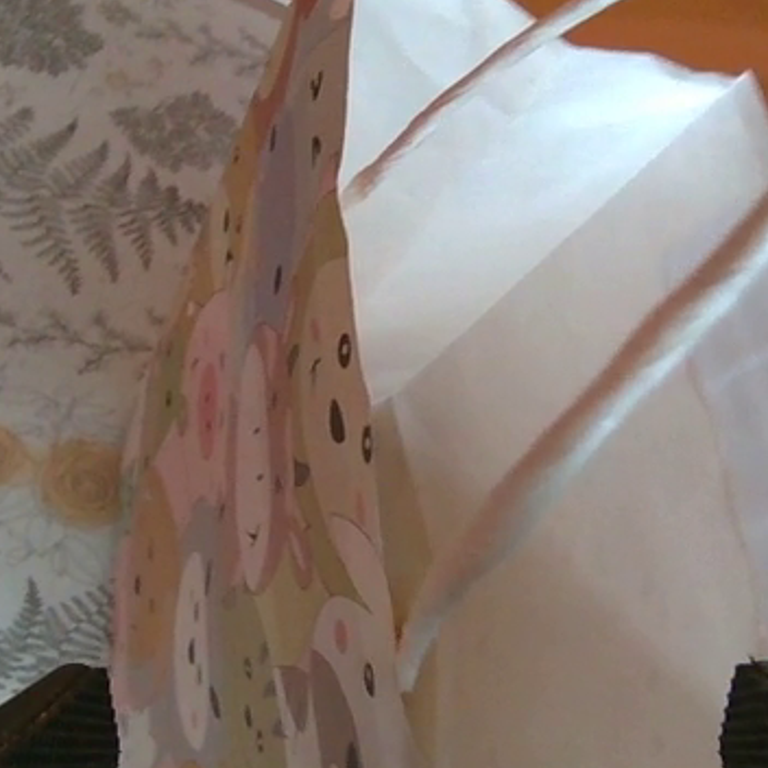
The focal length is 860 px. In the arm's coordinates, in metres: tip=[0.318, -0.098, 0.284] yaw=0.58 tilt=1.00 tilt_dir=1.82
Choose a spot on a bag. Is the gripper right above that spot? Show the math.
Bag: at (581, 544)
Spot straight below the gripper: (362, 719)
Error right in the picture ≈ 0.111 m
Error up in the picture ≈ 0.065 m
Picture right, in the arm's axes = (cos(yaw), sin(yaw)) = (cos(0.58), sin(0.58)) = (0.836, 0.548)
Picture up, in the arm's axes = (-sin(yaw), cos(yaw)) = (-0.548, 0.836)
Move = error right × picture right + error up × picture up = 0.111 × (0.836, 0.548) + 0.065 × (-0.548, 0.836) = (0.057, 0.115) m
Goal = tip + move = (0.318, -0.098) + (0.057, 0.115) = (0.375, 0.017) m
Length of the move = √(0.057² + 0.115²) = 0.128 m
Lined up (within 0.02 m)? 0.128 ≥ 0.02, so no
